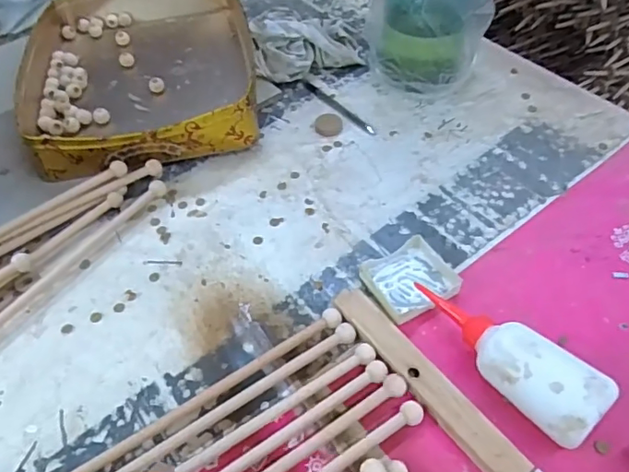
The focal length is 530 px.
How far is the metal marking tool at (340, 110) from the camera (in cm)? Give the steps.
Edge pixels: (302, 81), (375, 133)
Physical span across the view ≈ 12.0 cm
Span in the image = √((375 − 302)² + (133 − 81)²) = 90 px
Depth = focal length × physical span / span in the image = 530 × 12.0 / 90 = 70.7 cm
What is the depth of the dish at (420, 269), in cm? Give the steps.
Edge pixels: (375, 297), (442, 258)
Physical span across the view ≈ 7.7 cm
Span in the image = √((442 − 375)² + (297 − 258)²) = 78 px
Depth = focal length × physical span / span in the image = 530 × 7.7 / 78 = 52.3 cm
